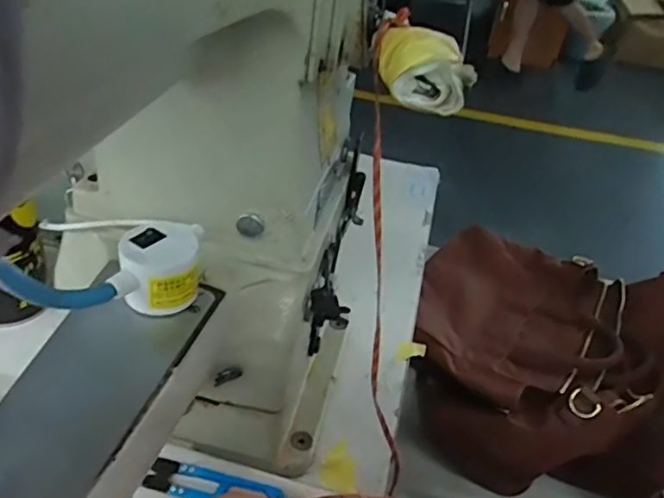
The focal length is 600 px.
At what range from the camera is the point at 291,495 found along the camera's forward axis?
0.359 metres

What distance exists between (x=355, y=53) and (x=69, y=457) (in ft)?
0.730

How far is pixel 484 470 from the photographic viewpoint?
642 mm

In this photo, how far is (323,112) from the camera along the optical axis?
1.108 feet

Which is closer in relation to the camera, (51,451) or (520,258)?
(51,451)

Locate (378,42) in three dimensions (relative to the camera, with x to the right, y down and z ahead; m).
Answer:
(0.022, -0.099, 0.284)

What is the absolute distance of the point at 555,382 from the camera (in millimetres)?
650

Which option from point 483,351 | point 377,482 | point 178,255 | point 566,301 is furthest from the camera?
point 566,301

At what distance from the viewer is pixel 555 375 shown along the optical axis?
665 millimetres

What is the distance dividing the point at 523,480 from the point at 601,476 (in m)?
0.077

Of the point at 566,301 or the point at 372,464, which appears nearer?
the point at 372,464

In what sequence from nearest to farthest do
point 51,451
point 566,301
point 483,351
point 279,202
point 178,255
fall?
point 51,451 < point 178,255 < point 279,202 < point 483,351 < point 566,301

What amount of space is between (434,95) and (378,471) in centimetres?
27.4

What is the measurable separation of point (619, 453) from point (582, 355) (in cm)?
12.7

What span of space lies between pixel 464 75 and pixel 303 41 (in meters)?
0.072

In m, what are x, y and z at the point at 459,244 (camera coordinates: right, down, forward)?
(0.170, -0.006, 0.798)

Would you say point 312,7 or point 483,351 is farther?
point 483,351

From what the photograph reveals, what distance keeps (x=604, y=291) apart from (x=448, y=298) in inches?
8.13

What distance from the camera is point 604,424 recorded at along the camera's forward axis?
23.17 inches

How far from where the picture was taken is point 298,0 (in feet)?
0.793

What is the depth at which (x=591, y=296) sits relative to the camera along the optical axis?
771 millimetres

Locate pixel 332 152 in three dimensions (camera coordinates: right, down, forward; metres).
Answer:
(0.000, -0.059, 0.364)

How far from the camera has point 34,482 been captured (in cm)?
21.4
